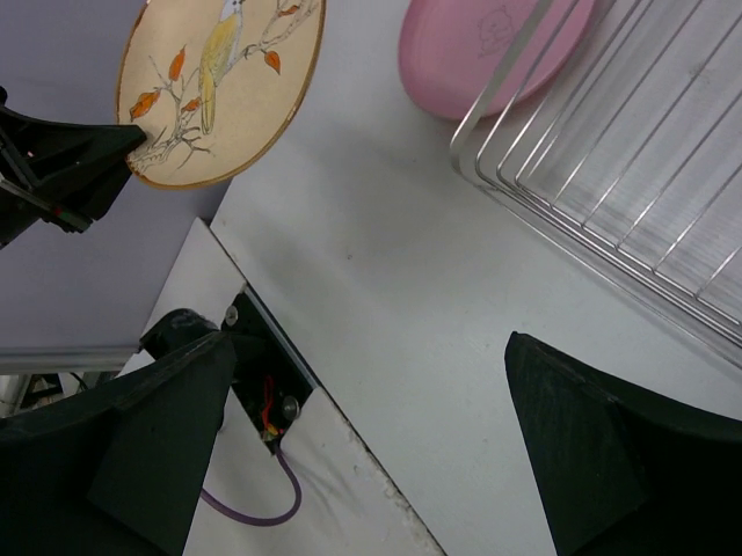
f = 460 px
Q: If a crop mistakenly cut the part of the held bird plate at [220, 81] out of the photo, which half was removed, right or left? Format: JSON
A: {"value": "left"}
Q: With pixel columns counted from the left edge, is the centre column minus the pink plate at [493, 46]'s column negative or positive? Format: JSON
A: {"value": "negative"}
